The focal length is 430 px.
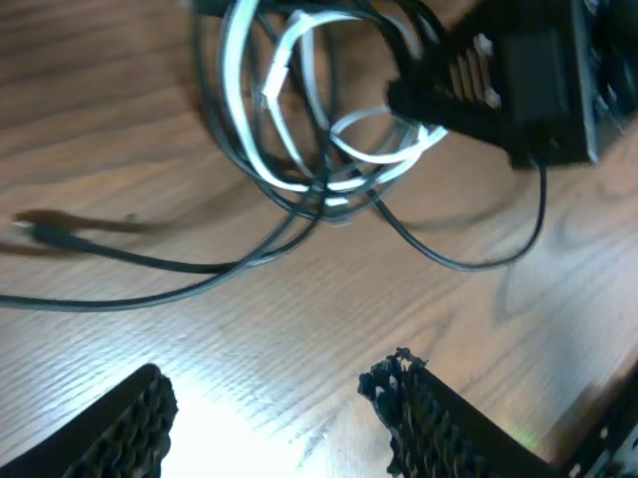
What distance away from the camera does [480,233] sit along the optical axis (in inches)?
13.27

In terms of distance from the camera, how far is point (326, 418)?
26.8cm

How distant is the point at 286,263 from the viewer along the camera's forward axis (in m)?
0.250

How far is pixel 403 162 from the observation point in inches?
10.19

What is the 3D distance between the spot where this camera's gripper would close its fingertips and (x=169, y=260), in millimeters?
140

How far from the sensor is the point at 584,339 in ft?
1.363

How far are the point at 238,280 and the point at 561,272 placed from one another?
0.987 ft

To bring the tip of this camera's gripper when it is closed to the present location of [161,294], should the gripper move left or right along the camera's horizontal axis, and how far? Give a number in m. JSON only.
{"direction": "left", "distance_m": 0.072}

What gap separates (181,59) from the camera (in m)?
0.215

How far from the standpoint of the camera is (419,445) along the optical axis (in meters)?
0.086

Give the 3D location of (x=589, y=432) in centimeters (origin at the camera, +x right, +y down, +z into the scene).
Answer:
(25.4, 18.3, 42.3)

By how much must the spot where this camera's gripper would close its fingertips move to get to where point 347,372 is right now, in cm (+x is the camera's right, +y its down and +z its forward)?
(2.6, 5.1, 18.1)

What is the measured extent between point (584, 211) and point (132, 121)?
0.390 metres

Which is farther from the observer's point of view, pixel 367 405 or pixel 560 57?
pixel 367 405

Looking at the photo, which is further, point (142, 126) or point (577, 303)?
point (577, 303)

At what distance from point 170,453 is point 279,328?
0.087 meters

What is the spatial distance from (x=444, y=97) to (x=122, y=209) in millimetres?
162

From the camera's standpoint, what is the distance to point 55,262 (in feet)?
0.616

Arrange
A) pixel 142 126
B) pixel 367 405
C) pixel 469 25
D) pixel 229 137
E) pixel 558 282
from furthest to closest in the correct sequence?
pixel 558 282, pixel 367 405, pixel 229 137, pixel 142 126, pixel 469 25

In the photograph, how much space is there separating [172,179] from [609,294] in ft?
1.395

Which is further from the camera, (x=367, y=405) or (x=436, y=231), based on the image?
(x=436, y=231)

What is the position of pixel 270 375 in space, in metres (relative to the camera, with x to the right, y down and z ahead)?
(-0.028, 0.079, 0.247)

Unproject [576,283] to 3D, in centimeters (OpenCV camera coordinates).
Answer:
(23.1, 4.0, 40.5)

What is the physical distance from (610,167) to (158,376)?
0.472 meters

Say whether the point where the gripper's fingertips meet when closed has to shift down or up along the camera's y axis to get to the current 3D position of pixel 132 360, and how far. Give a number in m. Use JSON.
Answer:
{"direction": "down", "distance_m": 0.026}

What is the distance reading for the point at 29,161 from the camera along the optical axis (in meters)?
0.181

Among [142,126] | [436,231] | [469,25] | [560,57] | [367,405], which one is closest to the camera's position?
[560,57]
